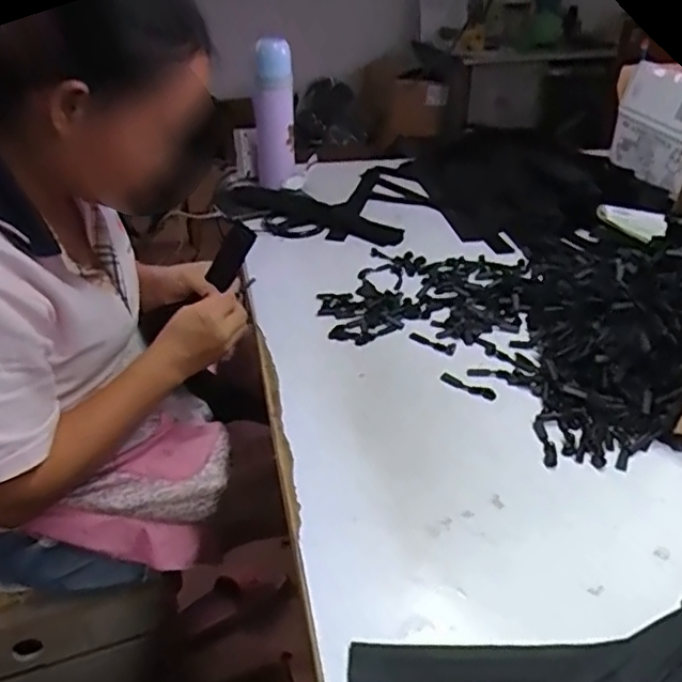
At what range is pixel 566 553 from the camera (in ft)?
1.619

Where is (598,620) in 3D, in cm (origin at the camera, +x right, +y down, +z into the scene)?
(17.6, 19.2, 44.5)

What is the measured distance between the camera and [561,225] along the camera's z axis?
0.989 meters

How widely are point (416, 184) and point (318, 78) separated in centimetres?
146.0

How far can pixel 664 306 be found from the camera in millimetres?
642

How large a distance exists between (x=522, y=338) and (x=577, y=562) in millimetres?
314

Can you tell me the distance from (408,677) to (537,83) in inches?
104.72

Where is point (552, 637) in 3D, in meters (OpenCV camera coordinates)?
(0.142, 0.199, 0.436)

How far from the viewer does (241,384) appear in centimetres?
93.3

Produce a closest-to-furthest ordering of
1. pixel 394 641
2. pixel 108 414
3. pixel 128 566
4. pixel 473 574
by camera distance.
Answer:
pixel 394 641 < pixel 473 574 < pixel 108 414 < pixel 128 566

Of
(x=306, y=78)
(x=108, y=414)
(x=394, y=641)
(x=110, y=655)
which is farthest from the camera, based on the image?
(x=306, y=78)

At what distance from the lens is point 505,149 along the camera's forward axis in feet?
3.161

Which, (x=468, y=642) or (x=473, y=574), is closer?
(x=468, y=642)

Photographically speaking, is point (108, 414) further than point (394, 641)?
Yes

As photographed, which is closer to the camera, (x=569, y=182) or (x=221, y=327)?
(x=221, y=327)

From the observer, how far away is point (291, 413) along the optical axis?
62.8 centimetres

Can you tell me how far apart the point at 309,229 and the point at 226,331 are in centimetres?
34.9

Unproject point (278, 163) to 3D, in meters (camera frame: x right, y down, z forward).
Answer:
(-0.110, -0.313, 1.141)

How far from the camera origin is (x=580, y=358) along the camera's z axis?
25.84 inches

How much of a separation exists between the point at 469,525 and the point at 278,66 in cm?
81.9

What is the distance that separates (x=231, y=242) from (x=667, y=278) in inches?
18.72

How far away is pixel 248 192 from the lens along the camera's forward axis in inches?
46.12

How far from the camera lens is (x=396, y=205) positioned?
3.567 ft
